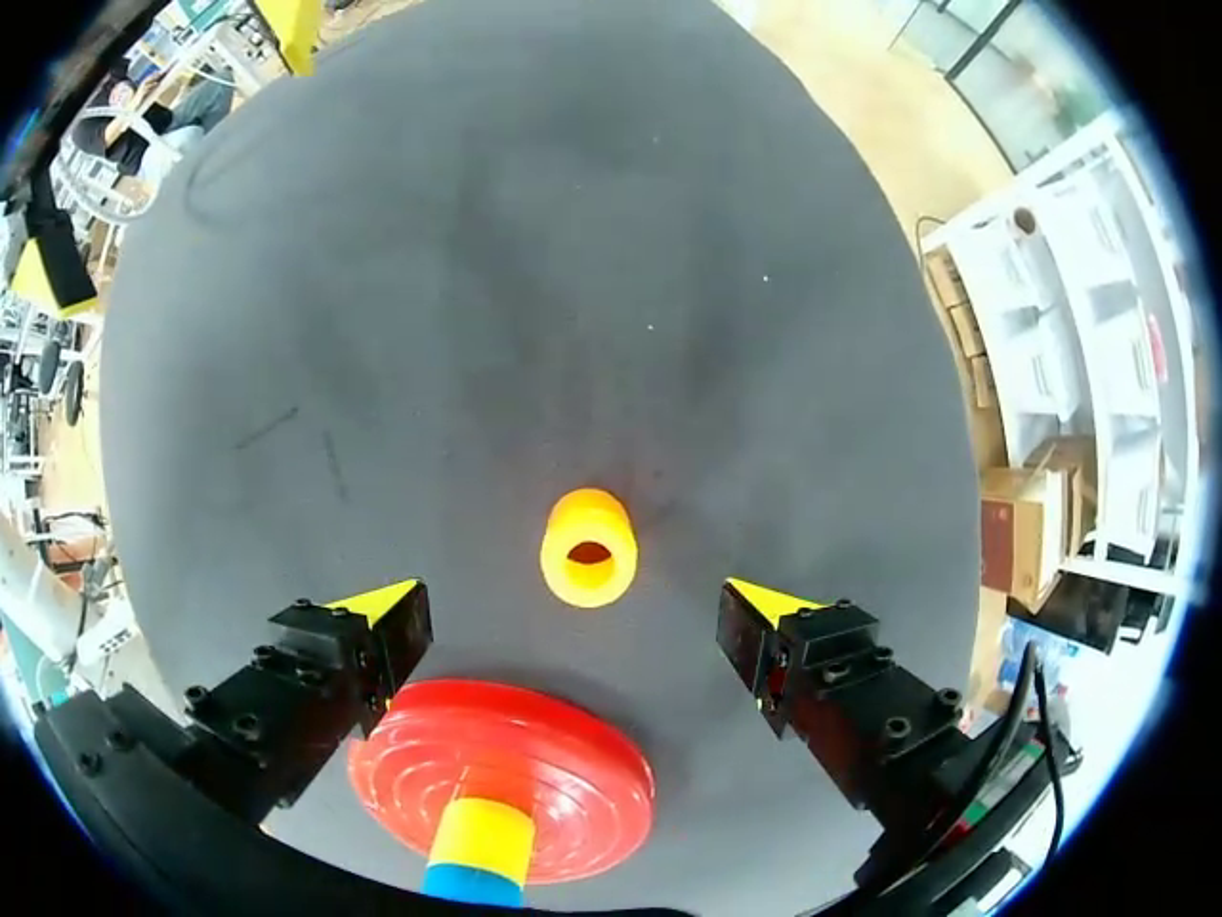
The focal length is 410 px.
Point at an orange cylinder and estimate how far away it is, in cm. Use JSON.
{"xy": [587, 554], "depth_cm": 11.7}
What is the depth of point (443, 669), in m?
0.16
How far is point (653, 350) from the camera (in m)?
0.16
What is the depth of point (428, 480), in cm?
15.8
